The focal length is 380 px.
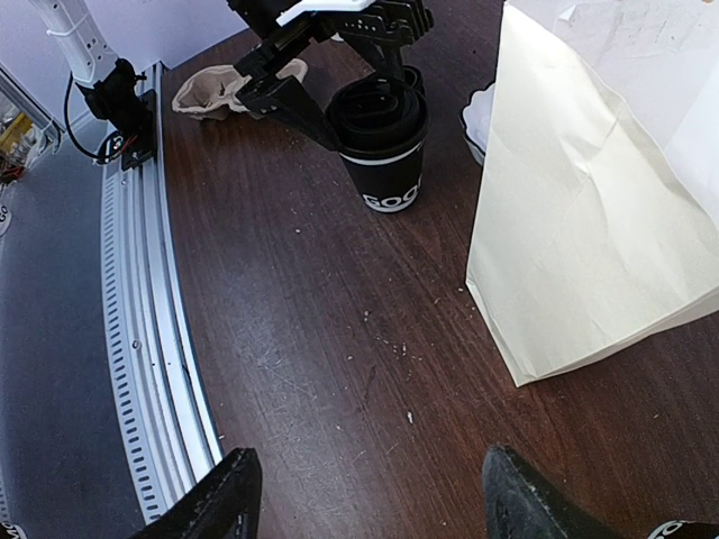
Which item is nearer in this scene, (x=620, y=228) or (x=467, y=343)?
(x=620, y=228)

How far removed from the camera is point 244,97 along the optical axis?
9.71 inches

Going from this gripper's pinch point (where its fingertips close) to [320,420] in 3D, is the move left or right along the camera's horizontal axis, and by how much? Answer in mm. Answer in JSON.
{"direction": "left", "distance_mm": 42}

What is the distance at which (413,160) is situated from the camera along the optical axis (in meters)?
0.310

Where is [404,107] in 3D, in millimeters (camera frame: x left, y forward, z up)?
(-32, 285, 127)

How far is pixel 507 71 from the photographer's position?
0.438ft

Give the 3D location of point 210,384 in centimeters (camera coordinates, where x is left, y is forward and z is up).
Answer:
(15.7, 35.4, -12.0)

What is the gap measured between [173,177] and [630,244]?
533mm

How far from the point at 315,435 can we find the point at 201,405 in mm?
125

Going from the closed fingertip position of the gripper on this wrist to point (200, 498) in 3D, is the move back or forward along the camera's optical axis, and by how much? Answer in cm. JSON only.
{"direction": "back", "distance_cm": 2.6}

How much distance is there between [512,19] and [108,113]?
0.600 metres

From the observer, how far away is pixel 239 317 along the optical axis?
37.8 cm

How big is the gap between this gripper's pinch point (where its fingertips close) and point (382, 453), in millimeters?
235

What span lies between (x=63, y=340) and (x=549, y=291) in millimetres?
574

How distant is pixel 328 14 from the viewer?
205 mm

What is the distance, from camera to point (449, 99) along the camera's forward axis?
44.5 centimetres

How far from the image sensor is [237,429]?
0.331 meters

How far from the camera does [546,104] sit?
0.395ft

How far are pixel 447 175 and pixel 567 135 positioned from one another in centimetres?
28.7

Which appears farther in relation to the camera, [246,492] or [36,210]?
[36,210]

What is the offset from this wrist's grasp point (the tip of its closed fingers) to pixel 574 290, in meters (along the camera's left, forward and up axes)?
(-0.093, 0.062, 0.044)

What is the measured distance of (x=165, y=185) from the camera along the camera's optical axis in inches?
18.89

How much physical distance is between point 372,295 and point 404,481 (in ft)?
0.568

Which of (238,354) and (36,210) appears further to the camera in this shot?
(36,210)

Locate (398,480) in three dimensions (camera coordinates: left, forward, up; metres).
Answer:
(-0.028, 0.289, -0.182)

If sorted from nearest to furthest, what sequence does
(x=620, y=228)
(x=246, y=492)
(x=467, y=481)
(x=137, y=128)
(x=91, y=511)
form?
1. (x=246, y=492)
2. (x=620, y=228)
3. (x=467, y=481)
4. (x=91, y=511)
5. (x=137, y=128)

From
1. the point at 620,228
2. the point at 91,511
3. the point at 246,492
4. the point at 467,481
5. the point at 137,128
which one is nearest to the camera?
the point at 246,492
